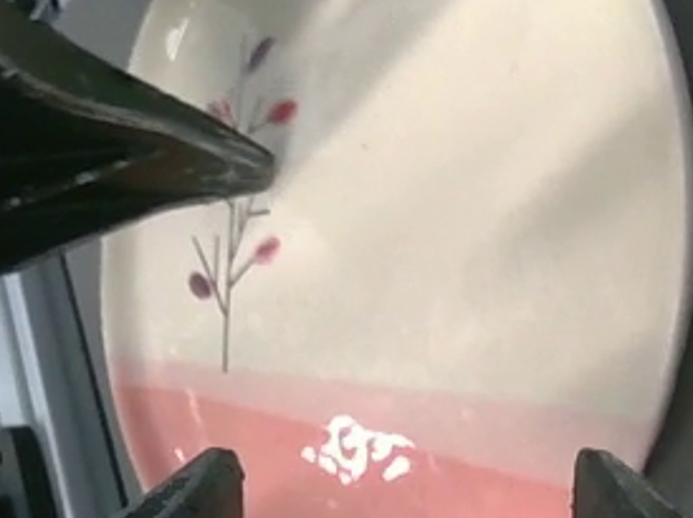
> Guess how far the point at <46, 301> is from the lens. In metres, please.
0.405 m
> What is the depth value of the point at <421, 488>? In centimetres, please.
22.2 cm
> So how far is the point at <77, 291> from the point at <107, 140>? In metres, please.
0.152 m
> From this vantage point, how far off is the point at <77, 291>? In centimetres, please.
36.8 cm
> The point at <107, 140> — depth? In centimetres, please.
22.7 cm
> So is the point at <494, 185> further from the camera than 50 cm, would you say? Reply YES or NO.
NO
